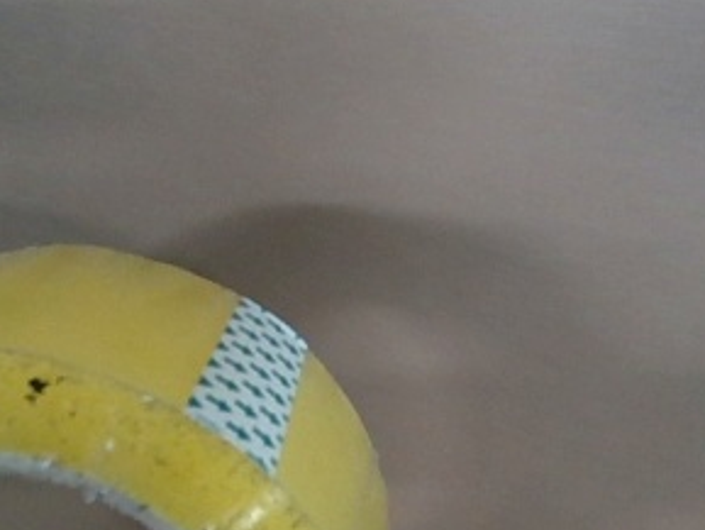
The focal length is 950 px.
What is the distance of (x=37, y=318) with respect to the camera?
123 mm

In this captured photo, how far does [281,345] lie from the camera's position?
0.482ft

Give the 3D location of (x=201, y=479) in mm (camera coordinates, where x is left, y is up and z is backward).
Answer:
(19, -26, -117)

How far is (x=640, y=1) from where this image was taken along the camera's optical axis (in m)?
0.194

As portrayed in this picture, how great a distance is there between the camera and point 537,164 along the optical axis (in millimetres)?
207

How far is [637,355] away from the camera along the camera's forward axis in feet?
0.713

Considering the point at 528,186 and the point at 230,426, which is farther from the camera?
the point at 528,186

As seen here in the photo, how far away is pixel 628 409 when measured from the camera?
0.727ft

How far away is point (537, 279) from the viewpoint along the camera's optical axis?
214mm

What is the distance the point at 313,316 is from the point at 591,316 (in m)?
0.064

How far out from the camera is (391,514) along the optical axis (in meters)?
0.235

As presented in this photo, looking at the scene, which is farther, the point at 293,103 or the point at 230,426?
the point at 293,103

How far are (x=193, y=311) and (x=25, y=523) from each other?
0.457 feet

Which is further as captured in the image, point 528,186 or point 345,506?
point 528,186

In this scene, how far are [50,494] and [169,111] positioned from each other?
105 millimetres

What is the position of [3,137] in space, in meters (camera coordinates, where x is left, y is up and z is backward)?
(0.078, 0.029, -0.216)

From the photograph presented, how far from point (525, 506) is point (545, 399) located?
0.096 ft

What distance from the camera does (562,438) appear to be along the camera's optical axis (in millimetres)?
225

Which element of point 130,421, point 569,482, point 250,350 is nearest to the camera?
point 130,421

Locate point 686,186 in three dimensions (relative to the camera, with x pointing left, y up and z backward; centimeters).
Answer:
(-7.4, 1.7, -20.5)

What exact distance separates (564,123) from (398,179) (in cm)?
3.8

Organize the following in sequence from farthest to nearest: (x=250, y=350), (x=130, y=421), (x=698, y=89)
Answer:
1. (x=698, y=89)
2. (x=250, y=350)
3. (x=130, y=421)

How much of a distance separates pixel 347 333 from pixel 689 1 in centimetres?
10.5
